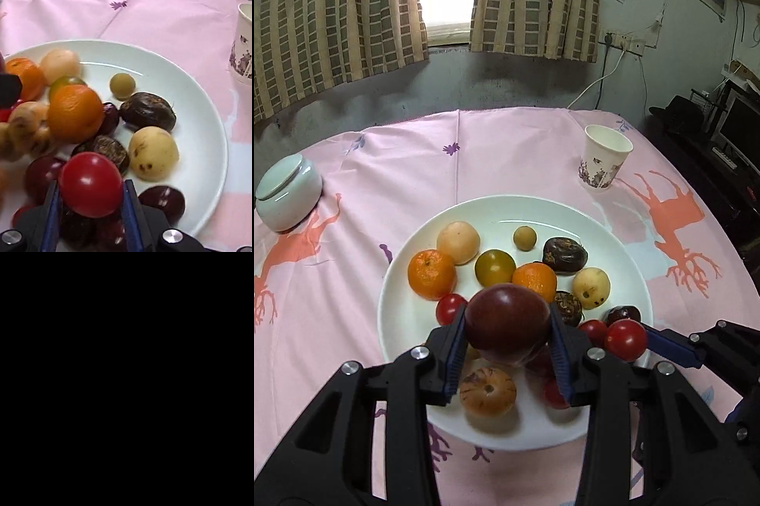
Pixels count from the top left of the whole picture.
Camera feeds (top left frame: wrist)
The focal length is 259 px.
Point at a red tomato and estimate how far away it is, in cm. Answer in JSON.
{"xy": [91, 185], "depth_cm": 10.9}
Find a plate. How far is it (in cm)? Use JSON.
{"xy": [201, 117], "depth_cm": 21.4}
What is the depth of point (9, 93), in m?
0.121
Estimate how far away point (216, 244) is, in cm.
15.9
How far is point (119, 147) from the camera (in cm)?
19.8
